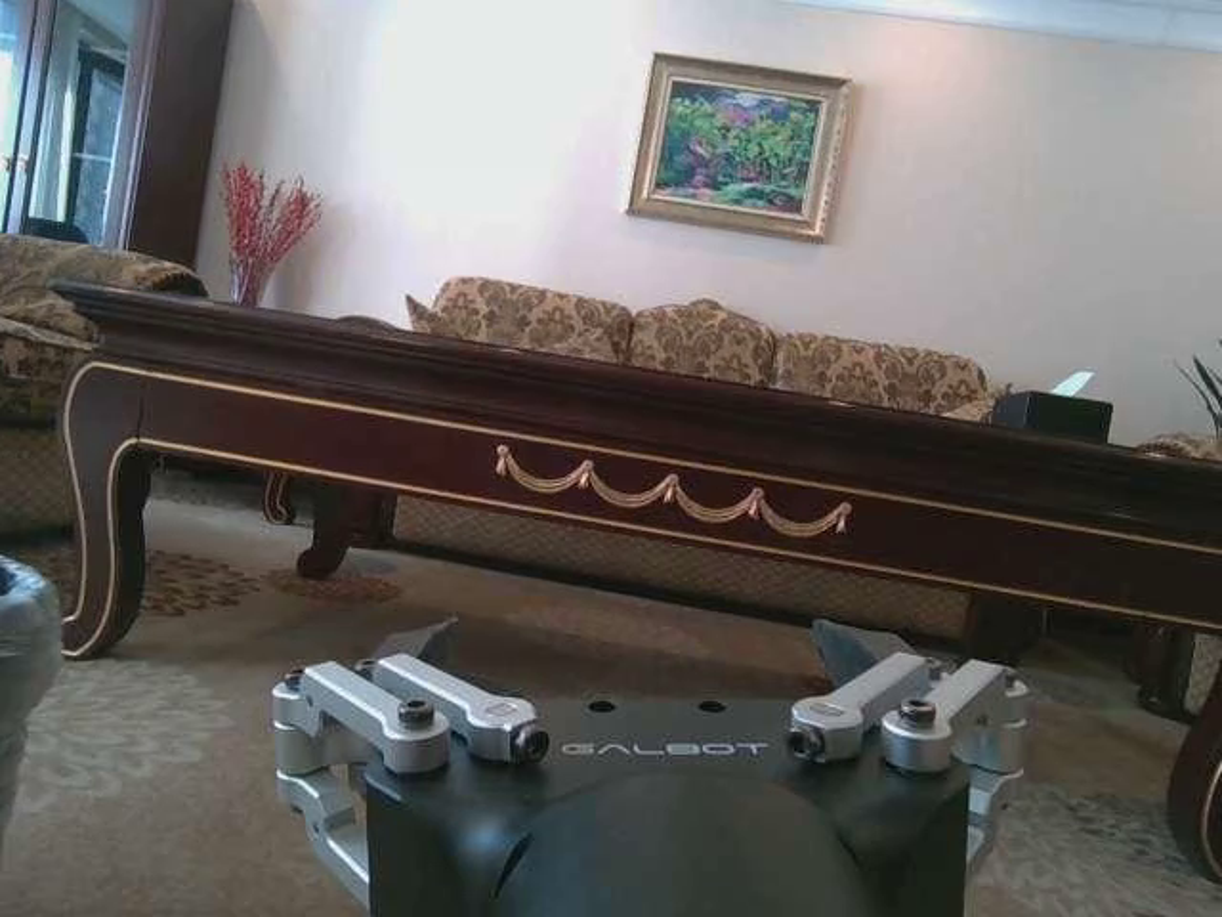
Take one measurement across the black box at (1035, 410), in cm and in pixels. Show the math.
Physical span ≈ 16.6 cm
Edge pixels: (995, 404), (1108, 423)
Apparent span = √((1108 - 995)² + (423 - 404)²) = 115 px
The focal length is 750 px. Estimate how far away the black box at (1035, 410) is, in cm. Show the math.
Distance from the camera = focal length · physical span / apparent span = 750 · 16.6 / 115 = 108.3 cm
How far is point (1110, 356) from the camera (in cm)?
289.9
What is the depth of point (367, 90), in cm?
310.3
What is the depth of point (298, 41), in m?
3.12
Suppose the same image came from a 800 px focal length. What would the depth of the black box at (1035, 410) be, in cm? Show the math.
Distance from the camera = focal length · physical span / apparent span = 800 · 16.6 / 115 = 115.5 cm
